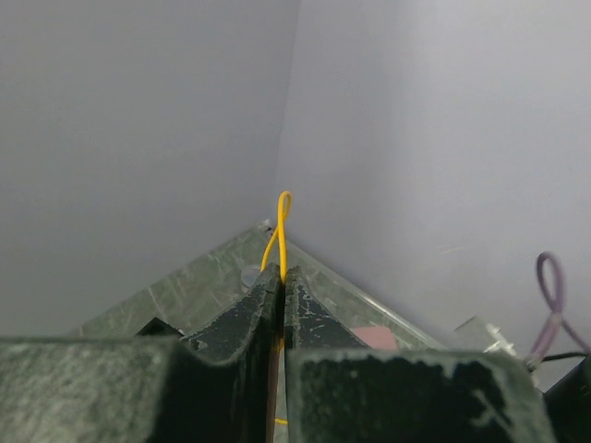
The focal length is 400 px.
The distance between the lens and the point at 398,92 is 73.6 cm.
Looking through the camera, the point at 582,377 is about 32.2 cm away.
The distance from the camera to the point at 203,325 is 80.5 cm.
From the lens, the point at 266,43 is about 77.9 cm away.
